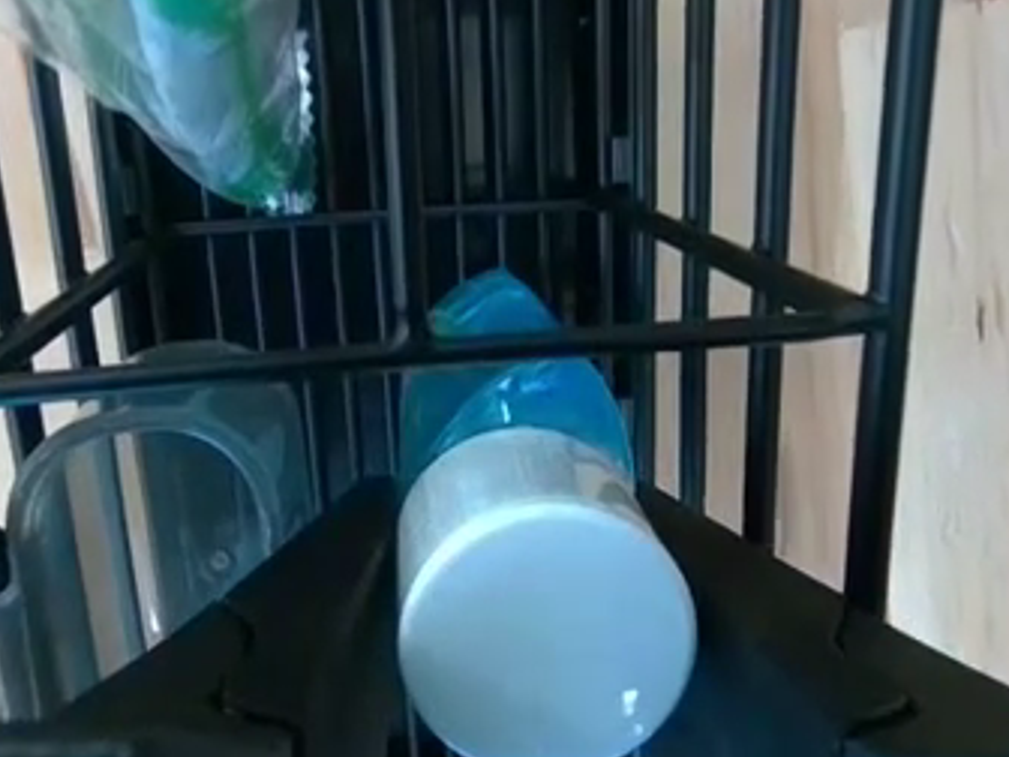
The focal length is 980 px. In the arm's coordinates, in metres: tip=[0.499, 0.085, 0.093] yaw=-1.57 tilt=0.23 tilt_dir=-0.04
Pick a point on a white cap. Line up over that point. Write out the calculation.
White cap: at (539, 611)
Where the gripper would land: (508, 541)
Error right in the picture ≈ 0.000 m
Error up in the picture ≈ 0.004 m
Picture right, in the arm's axes = (cos(yaw), sin(yaw)) = (cos(-1.57), sin(-1.57)) = (0.001, -1.000)
Picture up, in the arm's axes = (-sin(yaw), cos(yaw)) = (1.000, 0.001)
Move = error right × picture right + error up × picture up = 0.000 × (0.001, -1.000) + 0.004 × (1.000, 0.001) = (0.004, 0.000) m
Goal = tip + move = (0.499, 0.085) + (0.004, 0.000) = (0.503, 0.085) m
Length of the move = √(0.004² + 0.000²) = 0.004 m
Lined up before the move (within 0.02 m)? 0.004 < 0.02, so yes
